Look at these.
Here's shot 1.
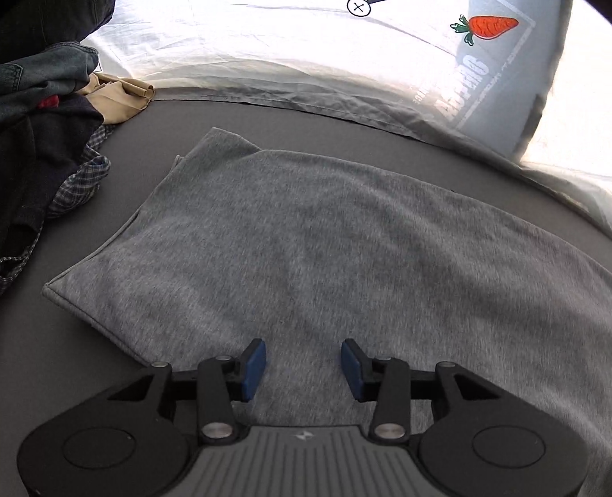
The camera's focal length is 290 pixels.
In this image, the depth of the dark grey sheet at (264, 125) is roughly 13 inches.
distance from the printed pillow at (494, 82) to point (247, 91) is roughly 13 inches
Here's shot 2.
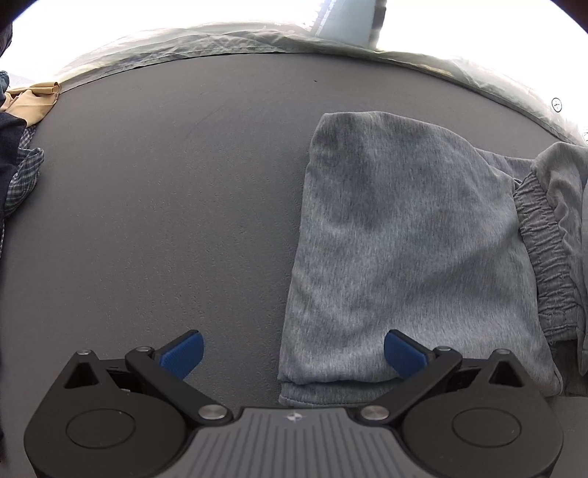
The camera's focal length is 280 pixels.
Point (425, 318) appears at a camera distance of 7 inches.
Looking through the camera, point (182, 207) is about 8 inches away.
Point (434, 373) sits 3 inches from the camera.
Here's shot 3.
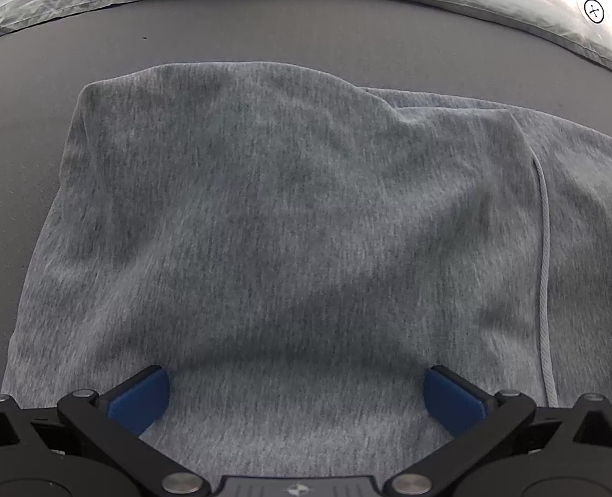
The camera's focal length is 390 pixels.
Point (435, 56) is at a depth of 10 inches.
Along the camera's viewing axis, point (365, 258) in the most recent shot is 6 inches out.
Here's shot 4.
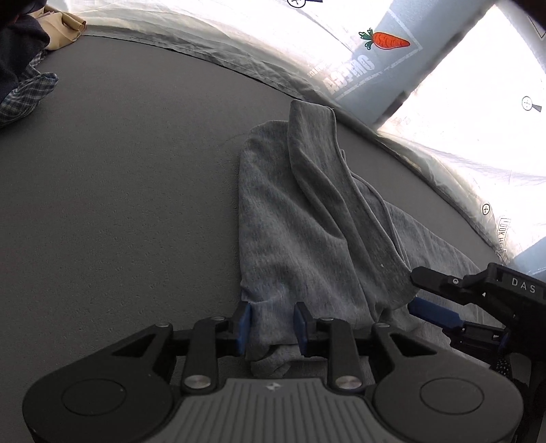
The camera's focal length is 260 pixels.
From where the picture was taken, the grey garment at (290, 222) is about 8 inches away.
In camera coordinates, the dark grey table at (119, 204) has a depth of 6 inches.
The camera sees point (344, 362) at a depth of 3 inches.
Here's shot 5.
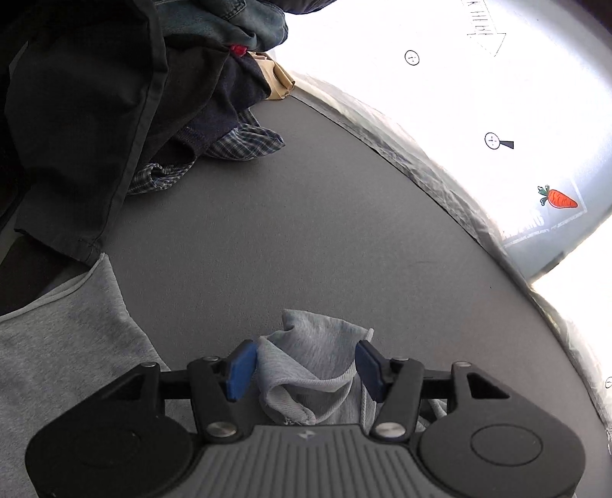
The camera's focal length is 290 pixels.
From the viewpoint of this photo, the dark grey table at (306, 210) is 13 inches away.
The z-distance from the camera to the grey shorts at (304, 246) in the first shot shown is 9 inches.
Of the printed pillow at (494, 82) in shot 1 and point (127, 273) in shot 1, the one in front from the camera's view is point (127, 273) in shot 1.
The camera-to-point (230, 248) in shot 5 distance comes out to 10 inches.
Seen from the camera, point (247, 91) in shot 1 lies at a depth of 16 inches.
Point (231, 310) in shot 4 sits 7 inches from the camera.
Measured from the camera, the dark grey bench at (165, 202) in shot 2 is 8 inches away.
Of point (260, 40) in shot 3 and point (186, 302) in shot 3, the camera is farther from point (260, 40) in shot 3.
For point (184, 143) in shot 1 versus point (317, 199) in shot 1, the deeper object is point (184, 143) in shot 1.
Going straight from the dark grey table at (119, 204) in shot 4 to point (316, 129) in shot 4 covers 7 inches.
